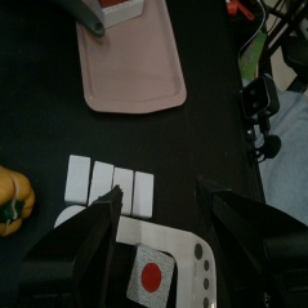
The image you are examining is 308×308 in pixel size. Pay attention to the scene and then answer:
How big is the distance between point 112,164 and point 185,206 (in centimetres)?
10.4

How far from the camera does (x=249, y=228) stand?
8.1 cm

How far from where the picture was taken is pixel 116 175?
0.215 metres

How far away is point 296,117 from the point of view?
54.8 centimetres

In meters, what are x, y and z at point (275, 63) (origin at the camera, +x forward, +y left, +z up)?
(1.678, -1.007, 0.563)

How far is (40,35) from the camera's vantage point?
277 mm

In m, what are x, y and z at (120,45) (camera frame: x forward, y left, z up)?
(0.314, 0.052, 0.127)

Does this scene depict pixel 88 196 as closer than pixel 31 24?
Yes

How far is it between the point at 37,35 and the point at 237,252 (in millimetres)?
312

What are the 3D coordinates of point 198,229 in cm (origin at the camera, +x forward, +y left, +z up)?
(26.4, -5.8, -7.5)

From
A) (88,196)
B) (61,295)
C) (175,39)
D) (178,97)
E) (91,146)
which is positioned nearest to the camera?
(61,295)

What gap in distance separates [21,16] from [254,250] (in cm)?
34.5

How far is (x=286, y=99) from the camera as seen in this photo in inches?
23.17

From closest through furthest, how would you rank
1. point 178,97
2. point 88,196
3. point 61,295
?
point 61,295 → point 88,196 → point 178,97

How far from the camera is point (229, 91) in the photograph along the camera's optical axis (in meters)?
0.357

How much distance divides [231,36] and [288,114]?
0.272 metres

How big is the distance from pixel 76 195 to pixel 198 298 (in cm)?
15.2

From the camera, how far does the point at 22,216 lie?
0.194 metres

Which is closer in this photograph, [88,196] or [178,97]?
[88,196]

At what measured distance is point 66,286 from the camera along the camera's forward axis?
6.9 centimetres

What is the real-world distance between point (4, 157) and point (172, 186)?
201 mm

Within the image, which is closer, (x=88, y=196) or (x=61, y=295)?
(x=61, y=295)

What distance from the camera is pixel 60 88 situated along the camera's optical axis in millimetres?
264
